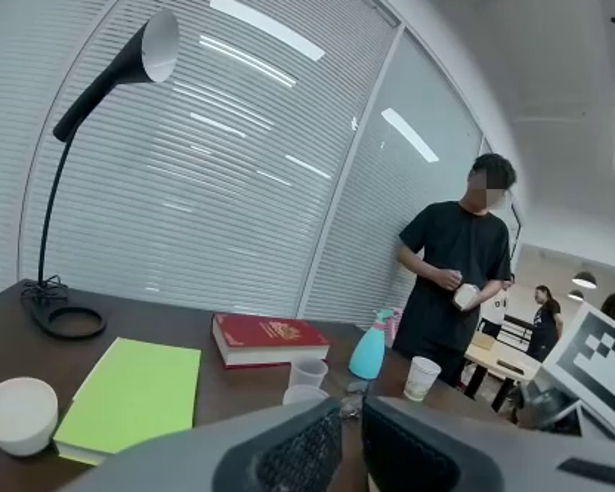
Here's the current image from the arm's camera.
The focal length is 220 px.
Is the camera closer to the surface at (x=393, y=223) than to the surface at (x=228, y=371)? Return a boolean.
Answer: False
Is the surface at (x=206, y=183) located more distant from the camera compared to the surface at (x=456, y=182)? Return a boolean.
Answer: False
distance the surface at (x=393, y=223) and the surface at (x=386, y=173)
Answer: 26.0 centimeters
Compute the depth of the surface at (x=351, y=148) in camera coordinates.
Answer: 94.1 centimeters
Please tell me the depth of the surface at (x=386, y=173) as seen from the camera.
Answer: 105.9 centimeters
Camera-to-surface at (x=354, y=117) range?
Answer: 92.8 centimeters
